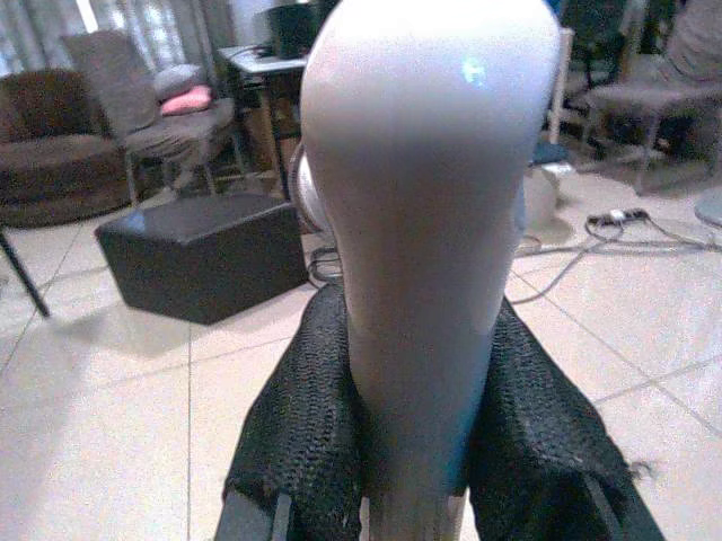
### How far away from the viewer does the spot at (190, 373) sit? Roughly is fine. Tell me briefly.
The spot at (190, 373) sits about 115 centimeters away.

### Tell me the distance from the camera to the spot at (690, 374). Roughly is fine. Tell me briefly.
Close to 102 centimeters.

### Camera-to-spot at (176, 459) range? Roughly is fine. Tell me briefly.
94 centimeters, roughly.

### Let me know the depth of the spot at (64, 449). Roughly is fine. Tell me briefly.
98 centimeters, roughly.

